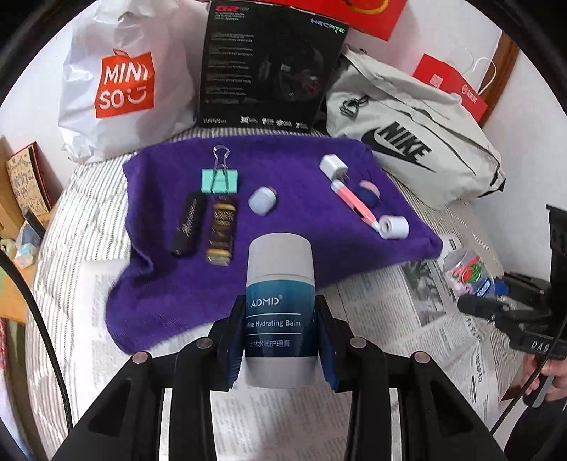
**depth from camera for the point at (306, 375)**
It's roughly 3.3 inches from the lens.

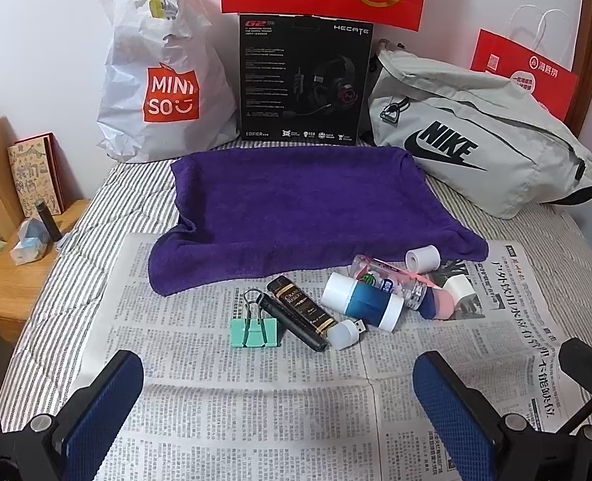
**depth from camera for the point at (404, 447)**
It's roughly 8.2 inches from the lens.

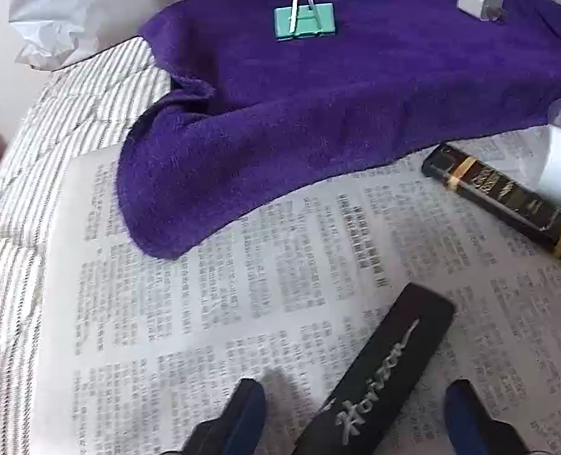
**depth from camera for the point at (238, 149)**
It's roughly 6.0 inches from the lens.

